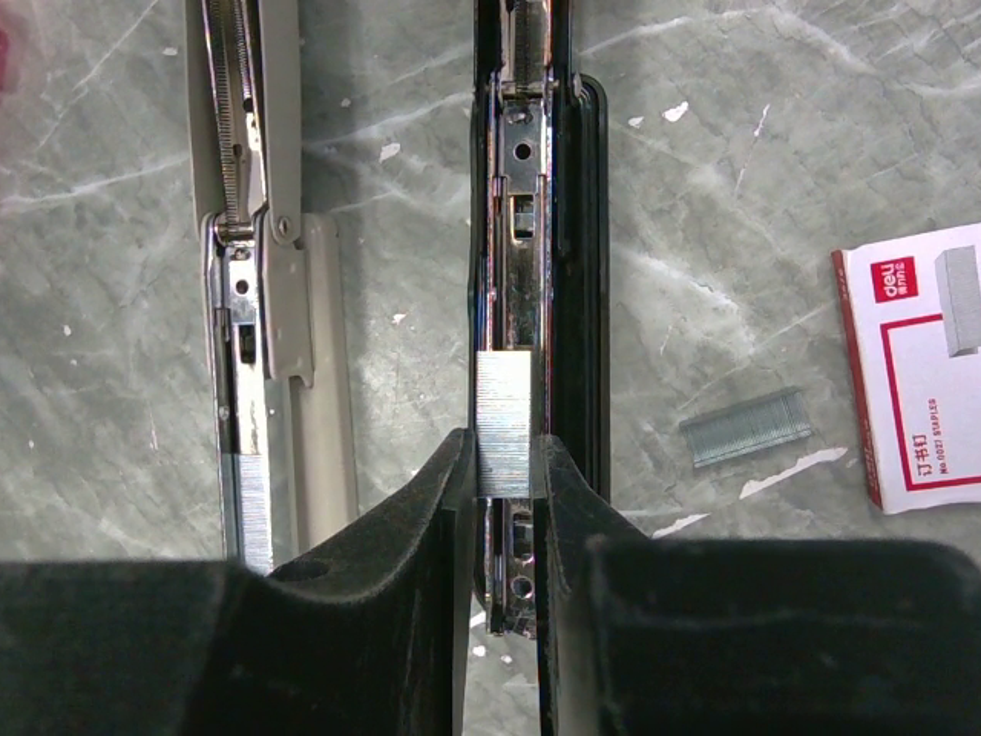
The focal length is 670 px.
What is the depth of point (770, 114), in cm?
17.4
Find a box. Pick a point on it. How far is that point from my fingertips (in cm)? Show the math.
Where the fingertips would meet: at (509, 448), depth ~ 14.9 cm
Box: at (931, 287), depth ~ 16.0 cm
Forward = object depth - fingertip depth = 16.0 - 14.9 = 1.1 cm
Right of the fingertips ~ 10.2 cm
Down from the fingertips ~ -3.7 cm
Distance = sqrt(forward**2 + right**2 + down**2) = sqrt(1.1**2 + 10.2**2 + (-3.7)**2) = 10.9 cm
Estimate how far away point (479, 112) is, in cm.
16.3
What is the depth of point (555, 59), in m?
0.16
